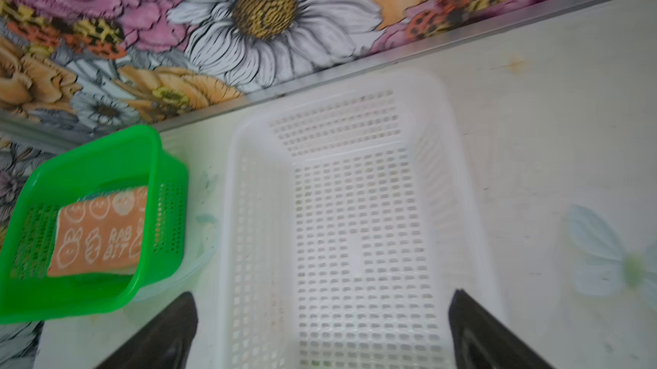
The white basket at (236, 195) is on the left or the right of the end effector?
left
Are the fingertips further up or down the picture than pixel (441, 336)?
up
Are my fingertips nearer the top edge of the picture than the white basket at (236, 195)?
no
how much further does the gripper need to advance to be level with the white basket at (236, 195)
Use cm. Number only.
20.5
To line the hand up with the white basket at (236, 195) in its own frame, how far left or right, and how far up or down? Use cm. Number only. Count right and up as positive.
(-10.4, -9.3)
